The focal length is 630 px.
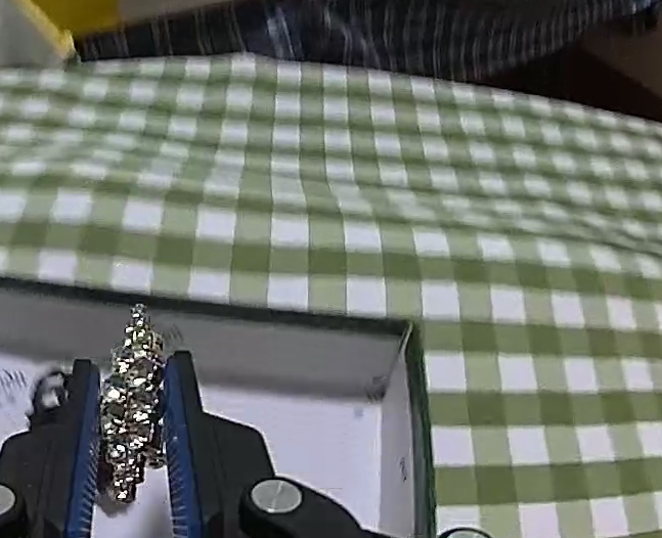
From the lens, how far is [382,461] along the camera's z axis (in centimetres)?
19.1

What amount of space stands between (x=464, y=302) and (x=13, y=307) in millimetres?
163

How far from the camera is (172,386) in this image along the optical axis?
0.10m

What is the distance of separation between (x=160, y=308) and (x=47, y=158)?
130mm

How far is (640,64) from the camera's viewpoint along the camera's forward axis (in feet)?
4.60

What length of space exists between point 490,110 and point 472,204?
10.6 centimetres

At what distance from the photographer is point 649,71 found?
4.560ft

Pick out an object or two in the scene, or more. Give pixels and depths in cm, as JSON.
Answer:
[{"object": "green check cloth", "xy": [608, 342], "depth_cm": 24.3}, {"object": "box", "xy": [415, 383], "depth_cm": 17.6}]

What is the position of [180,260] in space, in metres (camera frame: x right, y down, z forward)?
(-0.056, -0.003, 0.231)

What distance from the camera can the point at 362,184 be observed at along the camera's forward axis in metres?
0.32

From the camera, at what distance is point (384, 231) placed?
25.6 centimetres

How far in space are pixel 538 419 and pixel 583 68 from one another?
1531 millimetres

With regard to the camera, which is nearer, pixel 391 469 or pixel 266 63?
pixel 391 469

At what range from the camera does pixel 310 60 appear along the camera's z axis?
1.727ft

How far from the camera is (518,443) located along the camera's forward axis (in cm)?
20.6

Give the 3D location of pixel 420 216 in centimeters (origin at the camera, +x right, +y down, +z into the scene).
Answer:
(4.0, -2.2, 27.5)

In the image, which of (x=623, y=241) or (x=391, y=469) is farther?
(x=623, y=241)
